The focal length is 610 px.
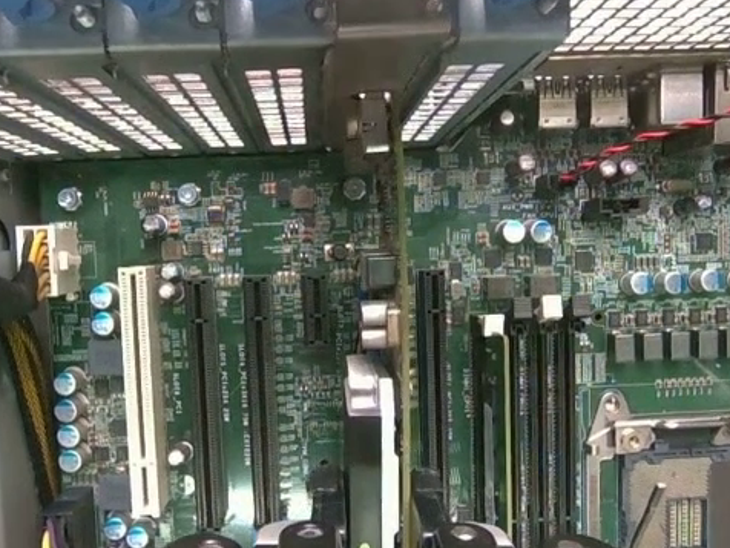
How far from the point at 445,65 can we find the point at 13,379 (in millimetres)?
171

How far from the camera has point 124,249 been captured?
0.21 m

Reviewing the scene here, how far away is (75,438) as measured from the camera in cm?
20.6

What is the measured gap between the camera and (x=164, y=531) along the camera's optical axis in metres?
0.21

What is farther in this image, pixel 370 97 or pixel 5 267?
pixel 5 267

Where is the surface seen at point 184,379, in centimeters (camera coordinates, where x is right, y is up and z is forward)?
(-6.4, -3.8, 21.3)

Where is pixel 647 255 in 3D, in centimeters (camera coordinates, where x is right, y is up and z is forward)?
(10.4, 0.7, 22.7)

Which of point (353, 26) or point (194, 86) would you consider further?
point (194, 86)

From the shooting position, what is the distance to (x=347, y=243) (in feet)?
0.71

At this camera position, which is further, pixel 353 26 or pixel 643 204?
pixel 643 204

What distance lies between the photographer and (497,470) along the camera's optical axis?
221 mm

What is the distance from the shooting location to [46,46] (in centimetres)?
10.4

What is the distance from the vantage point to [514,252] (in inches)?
8.76

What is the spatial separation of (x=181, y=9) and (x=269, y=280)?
0.397ft

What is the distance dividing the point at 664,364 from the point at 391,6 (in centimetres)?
18.0

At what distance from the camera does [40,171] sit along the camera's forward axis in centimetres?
20.8
